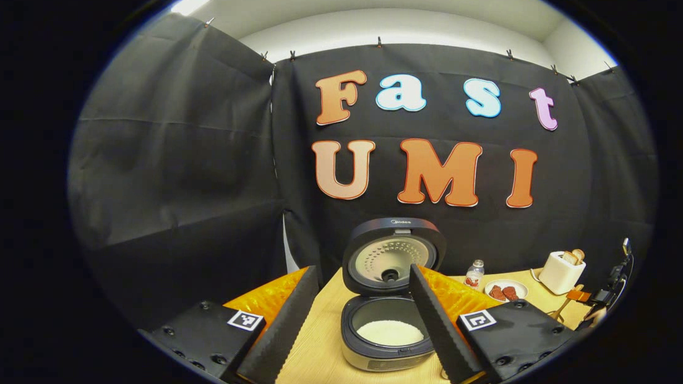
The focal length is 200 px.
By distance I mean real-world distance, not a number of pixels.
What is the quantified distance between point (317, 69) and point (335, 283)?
125.6cm

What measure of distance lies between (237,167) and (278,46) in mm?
1046

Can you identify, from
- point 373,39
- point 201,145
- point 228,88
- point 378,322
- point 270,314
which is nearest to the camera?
point 270,314

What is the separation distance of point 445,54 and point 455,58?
57mm

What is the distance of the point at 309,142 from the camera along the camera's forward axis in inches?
39.89

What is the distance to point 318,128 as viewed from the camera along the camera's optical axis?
3.179 ft

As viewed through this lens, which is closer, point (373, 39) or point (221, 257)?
point (221, 257)

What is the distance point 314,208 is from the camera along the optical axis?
3.617ft

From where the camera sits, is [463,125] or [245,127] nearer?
[463,125]

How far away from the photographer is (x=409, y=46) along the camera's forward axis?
2.408 ft

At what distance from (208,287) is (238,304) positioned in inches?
31.23

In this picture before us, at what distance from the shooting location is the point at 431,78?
732 millimetres

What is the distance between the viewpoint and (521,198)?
2.096 ft

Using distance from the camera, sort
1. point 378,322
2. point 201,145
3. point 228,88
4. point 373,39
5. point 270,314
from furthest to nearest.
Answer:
point 373,39 > point 228,88 > point 201,145 > point 378,322 > point 270,314

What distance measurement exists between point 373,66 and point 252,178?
89.2cm

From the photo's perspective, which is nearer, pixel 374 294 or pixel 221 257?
pixel 374 294

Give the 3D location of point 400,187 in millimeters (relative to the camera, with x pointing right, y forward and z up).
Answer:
(260, 846, 24)

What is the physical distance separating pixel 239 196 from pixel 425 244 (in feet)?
2.579

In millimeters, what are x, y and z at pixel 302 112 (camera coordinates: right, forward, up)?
(-222, 1004, 499)

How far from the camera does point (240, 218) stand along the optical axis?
0.803m

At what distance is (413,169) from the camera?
31.90 inches

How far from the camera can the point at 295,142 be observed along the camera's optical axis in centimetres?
105.0

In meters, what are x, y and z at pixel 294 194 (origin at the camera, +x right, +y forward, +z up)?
(-0.262, 1.085, -0.016)
